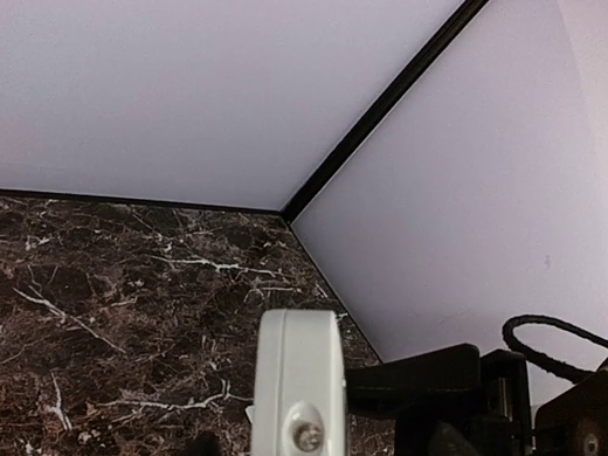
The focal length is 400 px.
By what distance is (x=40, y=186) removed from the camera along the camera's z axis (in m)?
0.56

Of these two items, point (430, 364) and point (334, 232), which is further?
point (334, 232)

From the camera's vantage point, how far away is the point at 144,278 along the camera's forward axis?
0.58 m

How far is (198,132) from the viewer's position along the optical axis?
0.68 m

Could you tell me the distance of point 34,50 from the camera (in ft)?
1.31

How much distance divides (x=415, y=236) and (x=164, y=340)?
571mm

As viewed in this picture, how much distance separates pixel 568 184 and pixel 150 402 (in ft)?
2.59

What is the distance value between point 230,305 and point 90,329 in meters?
0.25

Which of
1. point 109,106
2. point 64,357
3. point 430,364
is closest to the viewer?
point 430,364

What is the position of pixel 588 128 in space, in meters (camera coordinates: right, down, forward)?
(0.548, -0.197, 0.623)

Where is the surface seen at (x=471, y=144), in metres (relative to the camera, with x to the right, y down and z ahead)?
(0.352, -0.177, 0.783)

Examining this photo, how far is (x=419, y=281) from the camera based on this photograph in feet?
2.78

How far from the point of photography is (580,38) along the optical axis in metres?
0.62

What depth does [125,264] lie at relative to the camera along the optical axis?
1.877 ft

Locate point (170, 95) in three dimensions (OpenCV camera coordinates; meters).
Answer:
(-0.212, -0.210, 0.590)

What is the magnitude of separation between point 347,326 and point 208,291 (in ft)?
1.08

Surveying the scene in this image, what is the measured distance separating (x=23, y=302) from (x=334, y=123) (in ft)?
2.33

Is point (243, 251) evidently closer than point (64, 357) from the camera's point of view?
No

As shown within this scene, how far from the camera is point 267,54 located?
0.63 meters

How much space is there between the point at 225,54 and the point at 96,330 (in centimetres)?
44.7

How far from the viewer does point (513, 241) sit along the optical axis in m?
0.72

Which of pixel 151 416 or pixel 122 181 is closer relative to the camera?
pixel 151 416

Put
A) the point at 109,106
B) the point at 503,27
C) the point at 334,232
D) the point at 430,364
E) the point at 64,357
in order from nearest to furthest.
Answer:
1. the point at 430,364
2. the point at 64,357
3. the point at 109,106
4. the point at 503,27
5. the point at 334,232
